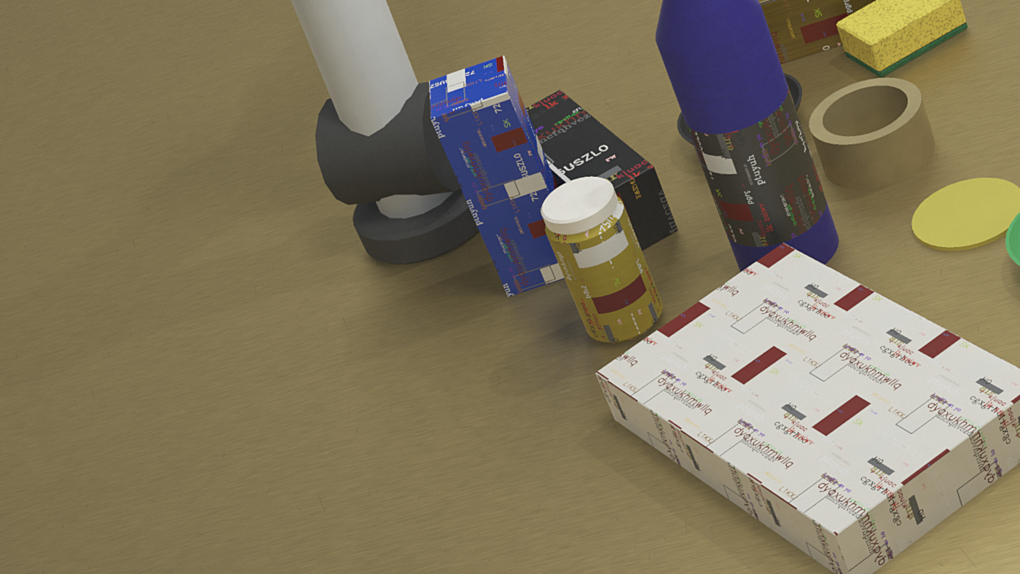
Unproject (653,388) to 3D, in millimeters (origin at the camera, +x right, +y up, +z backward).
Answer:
(111, -79, -1860)

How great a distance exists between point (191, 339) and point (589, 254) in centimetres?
48.0

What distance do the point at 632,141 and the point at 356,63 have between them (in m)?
0.288

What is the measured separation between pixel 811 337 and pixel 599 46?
0.679 metres

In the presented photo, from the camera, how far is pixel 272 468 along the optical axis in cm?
204.5

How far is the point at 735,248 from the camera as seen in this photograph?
6.589 ft

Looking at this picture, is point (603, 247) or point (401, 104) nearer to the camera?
point (603, 247)

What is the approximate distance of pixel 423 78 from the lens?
8.272 ft

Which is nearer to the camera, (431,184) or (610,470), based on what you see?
(610,470)

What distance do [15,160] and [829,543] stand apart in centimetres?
133.3

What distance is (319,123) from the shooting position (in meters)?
2.213

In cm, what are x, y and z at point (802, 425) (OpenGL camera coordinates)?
(21.4, -10.2, -176.0)

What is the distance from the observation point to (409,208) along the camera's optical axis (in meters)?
2.225

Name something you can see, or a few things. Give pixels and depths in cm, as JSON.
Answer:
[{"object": "coaster", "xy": [967, 214], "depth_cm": 198.2}]

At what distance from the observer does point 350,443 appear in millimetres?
2033

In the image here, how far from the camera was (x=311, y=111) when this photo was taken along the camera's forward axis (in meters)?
2.549

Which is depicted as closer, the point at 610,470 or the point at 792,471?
the point at 792,471

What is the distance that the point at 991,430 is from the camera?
1.697 meters
